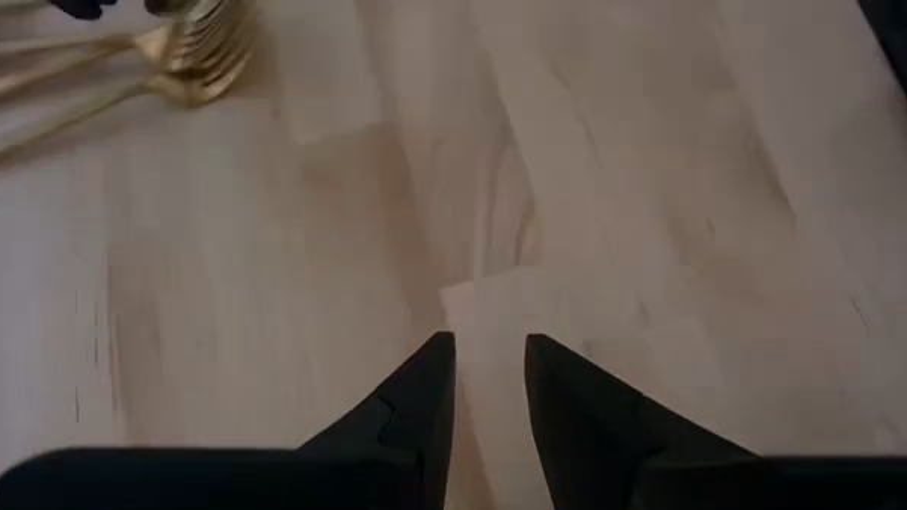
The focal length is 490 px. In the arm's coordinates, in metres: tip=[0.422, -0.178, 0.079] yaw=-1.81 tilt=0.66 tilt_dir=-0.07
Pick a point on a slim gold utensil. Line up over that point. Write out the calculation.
Slim gold utensil: at (196, 85)
Spot straight below the gripper: (507, 388)
Gap right in the picture: about -0.138 m
Gap up in the picture: about 0.137 m
Picture right, in the arm's axes = (cos(yaw), sin(yaw)) = (cos(-1.81), sin(-1.81)) = (-0.237, -0.972)
Picture up, in the arm's axes = (-sin(yaw), cos(yaw)) = (0.972, -0.237)
Move = gap right * picture right + gap up * picture up = -0.138 * (-0.237, -0.972) + 0.137 * (0.972, -0.237) = (0.166, 0.102) m
Goal = tip + move = (0.422, -0.178) + (0.166, 0.102) = (0.588, -0.076) m
Length of the move = sqrt(0.166^2 + 0.102^2) = 0.195 m
Lined up before moving (within 0.02 m)? 0.195 >= 0.02, so no
